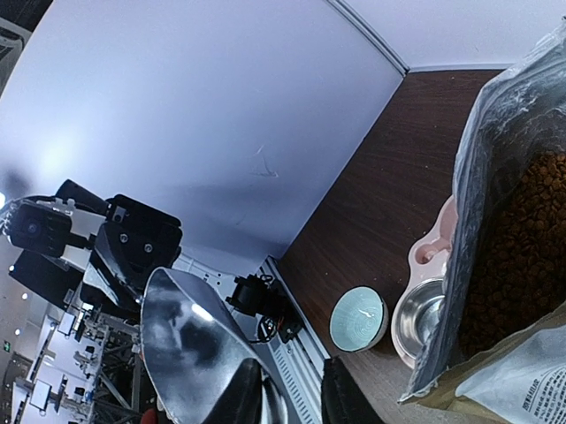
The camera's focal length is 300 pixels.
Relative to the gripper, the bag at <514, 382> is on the right.
